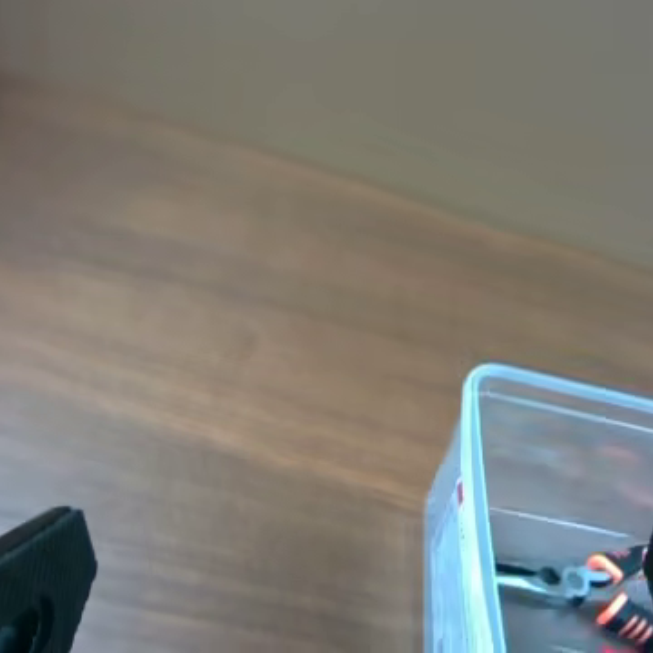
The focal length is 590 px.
To center on the container seen at (577, 454), the arm must translate right.
The along-axis distance from the fingertips to the container seen at (577, 454) works out to 0.185 m.
